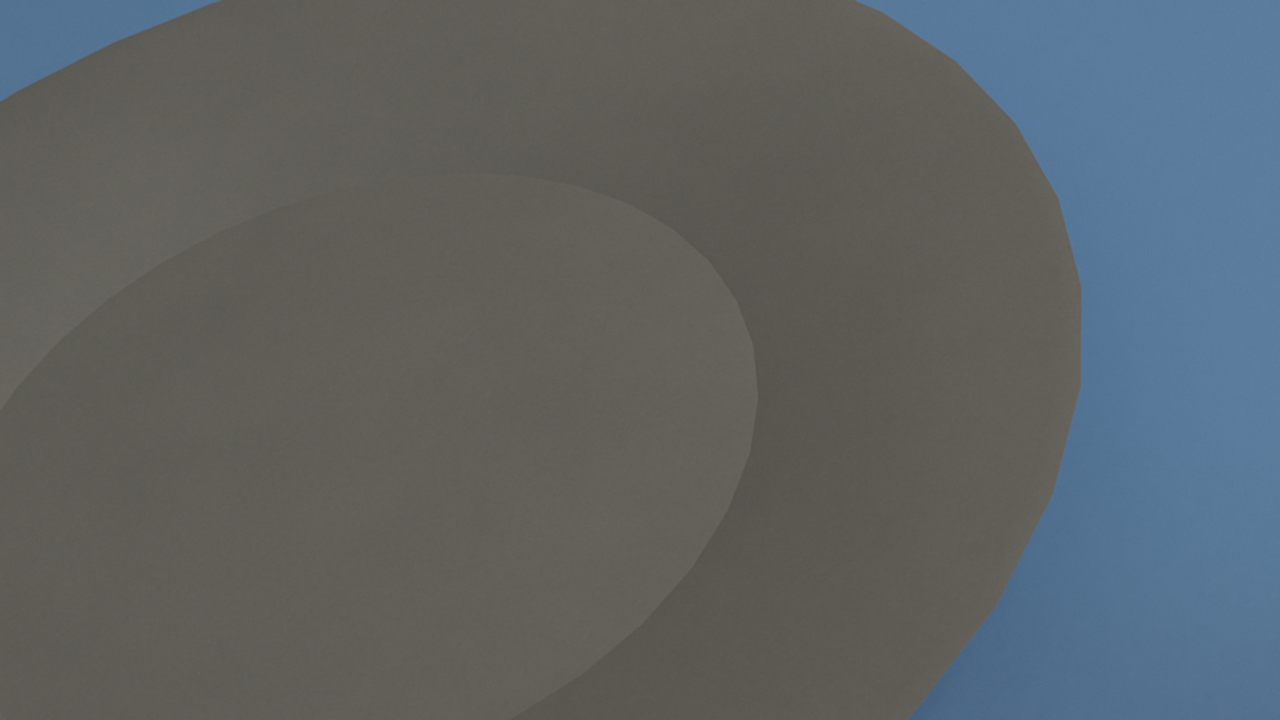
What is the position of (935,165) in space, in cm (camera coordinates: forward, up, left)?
(31.4, 2.7, -4.1)

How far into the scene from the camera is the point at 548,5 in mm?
365

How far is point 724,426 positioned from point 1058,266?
4.9 cm

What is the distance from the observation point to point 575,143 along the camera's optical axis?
0.349 meters

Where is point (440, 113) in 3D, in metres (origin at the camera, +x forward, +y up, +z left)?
(0.360, 0.040, 0.032)

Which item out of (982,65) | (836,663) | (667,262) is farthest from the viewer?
(982,65)

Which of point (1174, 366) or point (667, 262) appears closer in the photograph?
point (1174, 366)

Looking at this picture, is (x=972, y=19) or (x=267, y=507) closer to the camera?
(x=267, y=507)

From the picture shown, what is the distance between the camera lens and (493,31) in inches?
14.38

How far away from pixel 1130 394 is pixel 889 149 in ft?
0.170

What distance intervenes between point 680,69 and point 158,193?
87 mm

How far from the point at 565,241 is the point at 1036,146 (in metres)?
0.072

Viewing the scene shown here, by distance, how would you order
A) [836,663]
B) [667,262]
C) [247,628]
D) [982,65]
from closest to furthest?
[836,663] → [247,628] → [667,262] → [982,65]

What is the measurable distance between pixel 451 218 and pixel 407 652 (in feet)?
0.283

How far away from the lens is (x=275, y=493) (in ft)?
1.016

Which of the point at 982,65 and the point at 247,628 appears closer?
the point at 247,628

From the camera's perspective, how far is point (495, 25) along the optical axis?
366 millimetres

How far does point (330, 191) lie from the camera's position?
0.358 m

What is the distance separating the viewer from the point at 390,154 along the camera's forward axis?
359mm

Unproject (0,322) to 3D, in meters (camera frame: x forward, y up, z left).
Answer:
(0.346, 0.006, 0.099)

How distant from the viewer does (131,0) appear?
1.386ft

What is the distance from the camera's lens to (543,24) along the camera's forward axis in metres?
0.363
